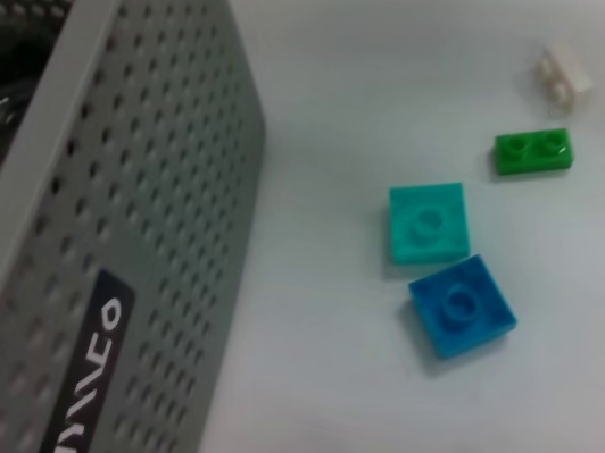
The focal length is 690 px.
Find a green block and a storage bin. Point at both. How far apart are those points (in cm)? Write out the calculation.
Green block: pixel (533, 152), depth: about 30.0 cm
Storage bin: pixel (125, 232), depth: about 18.5 cm
Offset across the image: about 14.2 cm
Depth offset = 30.0 - 18.5 = 11.5 cm
Straight-line distance = sqrt(offset across the image^2 + depth offset^2) = sqrt(14.2^2 + 11.5^2) = 18.3 cm
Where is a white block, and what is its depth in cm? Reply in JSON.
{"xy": [566, 74], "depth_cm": 31.7}
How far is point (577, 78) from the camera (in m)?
0.314
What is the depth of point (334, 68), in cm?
34.3
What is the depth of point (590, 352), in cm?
26.5
